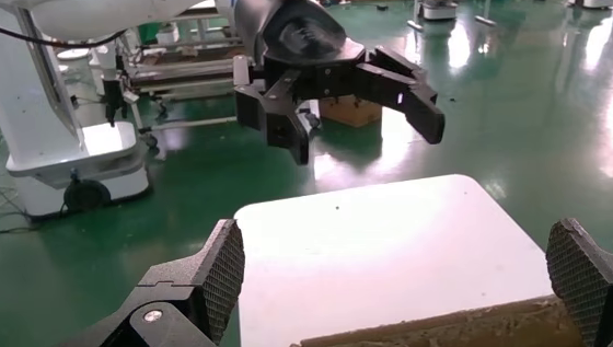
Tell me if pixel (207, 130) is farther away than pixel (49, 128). Yes
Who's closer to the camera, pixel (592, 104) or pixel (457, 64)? Pixel (592, 104) sits closer.
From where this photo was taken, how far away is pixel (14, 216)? About 8.9 feet from the camera.
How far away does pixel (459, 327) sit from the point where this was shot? 1.3 feet, roughly.
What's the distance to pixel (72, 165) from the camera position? I'd say 8.5 feet.
